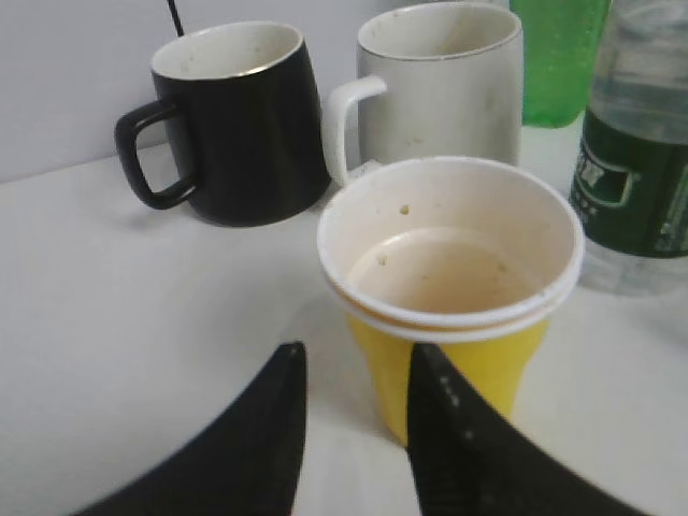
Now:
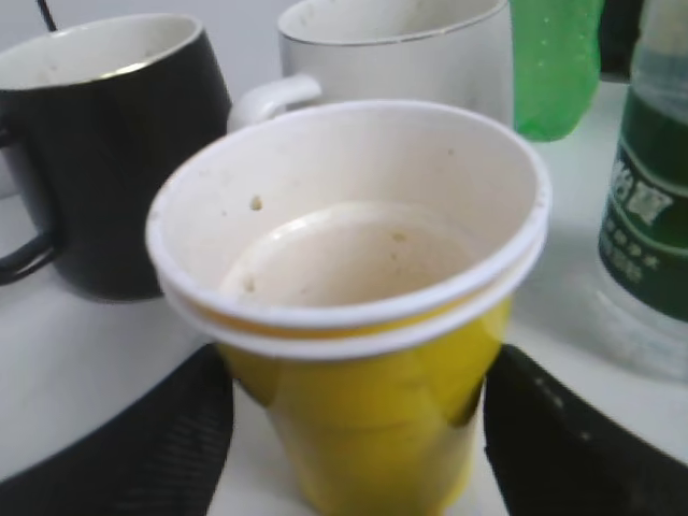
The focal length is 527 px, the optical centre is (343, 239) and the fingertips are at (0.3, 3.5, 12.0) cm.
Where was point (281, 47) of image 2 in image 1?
[357, 55]
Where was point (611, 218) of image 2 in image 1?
[574, 185]
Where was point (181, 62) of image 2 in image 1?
[288, 64]
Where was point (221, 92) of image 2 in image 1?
[312, 84]
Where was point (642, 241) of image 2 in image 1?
[588, 198]
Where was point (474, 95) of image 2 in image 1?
[492, 98]
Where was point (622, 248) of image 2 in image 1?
[578, 203]
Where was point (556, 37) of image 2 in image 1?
[563, 48]
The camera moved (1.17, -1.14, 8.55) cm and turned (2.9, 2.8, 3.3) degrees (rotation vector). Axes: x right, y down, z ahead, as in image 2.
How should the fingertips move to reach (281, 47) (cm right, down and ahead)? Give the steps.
In image 1: (357, 55)
Lens distortion: small
Corrected for the turn = (357, 55) rotated by (-2.9, -2.8, -3.3) degrees = (322, 85)
Shift in x = 322 − 281 = 41 px
Pixels from centre = 322 − 343 = -21 px
Depth = (focal length × move right − pixels from centre × move ahead) ÷ shift = (527 × 1.17 − (-21) × 8.55) ÷ 41 = (616.59 − (-179.55)) ÷ 41 = 796.14 ÷ 41 = 19.4 cm
Right of the camera = (x − centre x) × depth ÷ focal length = (281 − 343) × 19.4 ÷ 527 = -2.3 cm
Down from the camera = (y − centre y) × depth ÷ focal length = (47 − 239) × 19.4 ÷ 527 = -7.1 cm
Offset = (right, down, depth) − fingertips = (-2.3, -7.1, 19.4) − (0.3, 3.5, 12.0) = (-2.6, -10.6, 7.4) cm
Would the fingertips close on that exact spot? no
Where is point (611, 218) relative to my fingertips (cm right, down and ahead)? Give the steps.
In image 1: (574, 185)
Lens distortion: small
Corrected for the turn = (574, 185) rotated by (-2.9, -2.8, -3.3) degrees = (540, 200)
Shift in x = 540 − 611 = -71 px
Pixels from centre = 540 − 343 = 197 px
Depth = (focal length × move right − pixels from centre × move ahead) ÷ shift = (527 × 1.17 − 197 × 8.55) ÷ (-71) = (616.59 − 1684.35) ÷ (-71) = -1067.76 ÷ (-71) = 15.0 cm
Right of the camera = (x − centre x) × depth ÷ focal length = (611 − 343) × 15.0 ÷ 527 = 7.6 cm
Down from the camera = (y − centre y) × depth ÷ focal length = (218 − 239) × 15.0 ÷ 527 = -0.6 cm
Offset = (right, down, depth) − fingertips = (7.6, -0.6, 15.0) − (0.3, 3.5, 12.0) = (7.3, -4.1, 3.0) cm
Would the fingertips close on that exact spot? no
